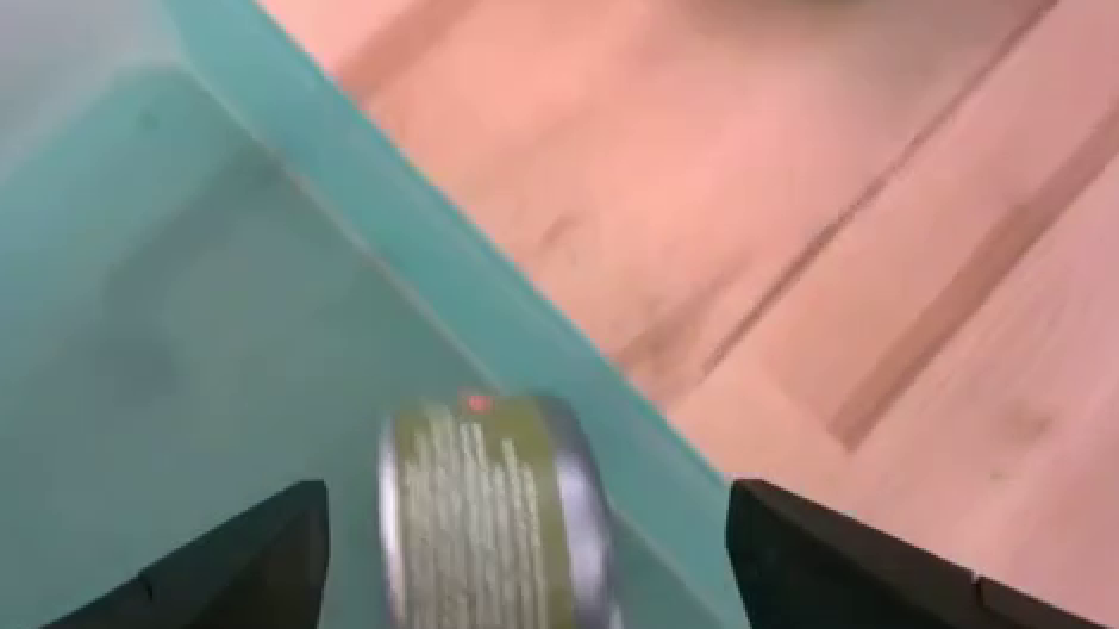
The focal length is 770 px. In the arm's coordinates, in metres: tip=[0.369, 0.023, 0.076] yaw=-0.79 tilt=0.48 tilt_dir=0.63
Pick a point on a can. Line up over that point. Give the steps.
Can: pixel (494, 582)
Spot straight below the gripper: (522, 505)
Error right in the image ≈ -0.005 m
Error up in the image ≈ -0.011 m
Image right, in the arm's axes = (cos(yaw), sin(yaw)) = (cos(-0.79), sin(-0.79)) = (0.704, -0.710)
Image up, in the arm's axes = (-sin(yaw), cos(yaw)) = (0.710, 0.704)
Move = error right · image right + error up · image up = -0.005 · (0.704, -0.710) + (-0.011) · (0.710, 0.704) = (-0.011, -0.004) m
New position = tip + move = (0.369, 0.023) + (-0.011, -0.004) = (0.358, 0.019) m
Length of the move = √((-0.011)² + (-0.004)²) = 0.012 m
Lined up to begin with (within 0.02 m)? 0.012 < 0.02, so yes
